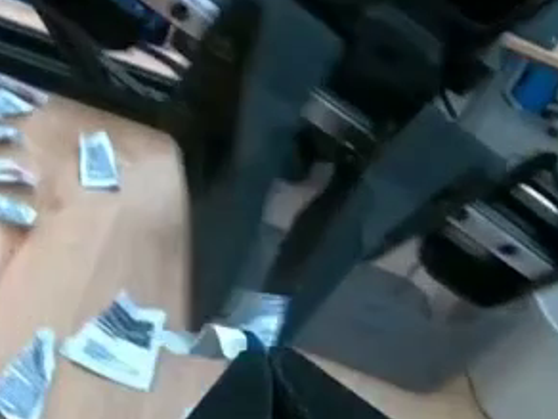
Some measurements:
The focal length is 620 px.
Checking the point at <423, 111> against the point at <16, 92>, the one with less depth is the point at <423, 111>.
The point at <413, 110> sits 184 millimetres from the camera.
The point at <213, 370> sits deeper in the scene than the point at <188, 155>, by 161 millimetres.
